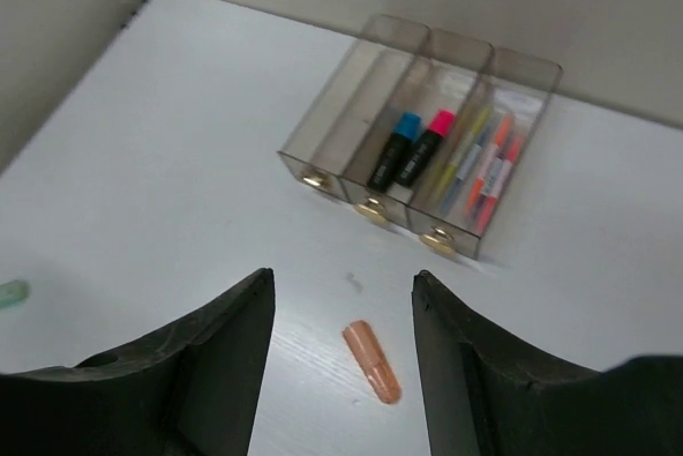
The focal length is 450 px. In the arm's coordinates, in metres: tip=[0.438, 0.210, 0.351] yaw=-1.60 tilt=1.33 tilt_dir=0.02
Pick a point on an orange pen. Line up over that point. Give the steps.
Orange pen: at (372, 360)
Spot straight below the gripper: (414, 386)
Offset right in the picture ≈ -0.041 m
Offset up in the picture ≈ 0.023 m
Picture right, in the arm's axes = (cos(yaw), sin(yaw)) = (cos(-1.60), sin(-1.60)) = (-0.029, -1.000)
Picture up, in the arm's axes = (-sin(yaw), cos(yaw)) = (1.000, -0.029)
Move = offset right × picture right + offset up × picture up = -0.041 × (-0.029, -1.000) + 0.023 × (1.000, -0.029) = (0.024, 0.040) m
New position = tip + move = (0.438, 0.210) + (0.024, 0.040) = (0.462, 0.250) m
Distance to move = √(0.024² + 0.040²) = 0.047 m
Lined up before the move (within 0.02 m)? 0.047 ≥ 0.02, so no
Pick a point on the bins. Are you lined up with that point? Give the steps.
Bins: at (430, 132)
Spot straight below the gripper: (414, 386)
Offset right in the picture ≈ 0.033 m
Offset up in the picture ≈ 0.278 m
Picture right, in the arm's axes = (cos(yaw), sin(yaw)) = (cos(-1.60), sin(-1.60)) = (-0.029, -1.000)
Picture up, in the arm's axes = (-sin(yaw), cos(yaw)) = (1.000, -0.029)
Move = offset right × picture right + offset up × picture up = 0.033 × (-0.029, -1.000) + 0.278 × (1.000, -0.029) = (0.277, -0.041) m
New position = tip + move = (0.438, 0.210) + (0.277, -0.041) = (0.715, 0.169) m
Distance to move = √(0.277² + (-0.041)²) = 0.280 m
Lined up (within 0.02 m)? 0.280 ≥ 0.02, so no
